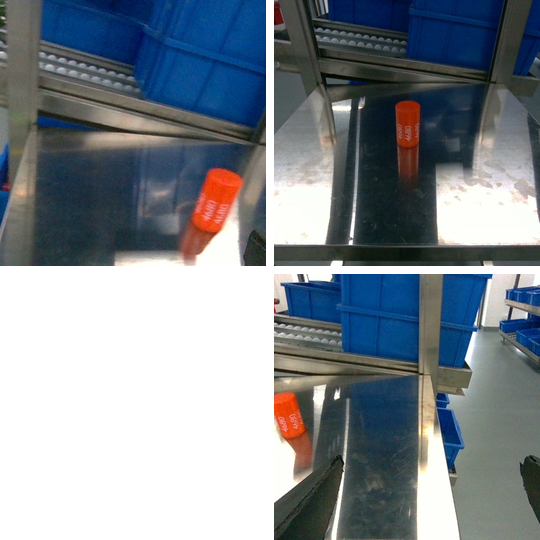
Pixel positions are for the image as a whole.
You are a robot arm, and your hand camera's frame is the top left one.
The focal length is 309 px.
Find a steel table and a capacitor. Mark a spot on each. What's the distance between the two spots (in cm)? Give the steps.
Steel table: at (69, 214), depth ≈ 44.4 cm
Capacitor: at (216, 200), depth ≈ 41.7 cm
Difference across the image ≈ 20.3 cm
Depth difference = 44.4 − 41.7 = 2.7 cm
Straight-line distance = √(difference across the image² + depth difference²) = √(20.3² + 2.7²) = 20.5 cm
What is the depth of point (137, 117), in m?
0.739
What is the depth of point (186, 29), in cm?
72.0
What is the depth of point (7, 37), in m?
0.594
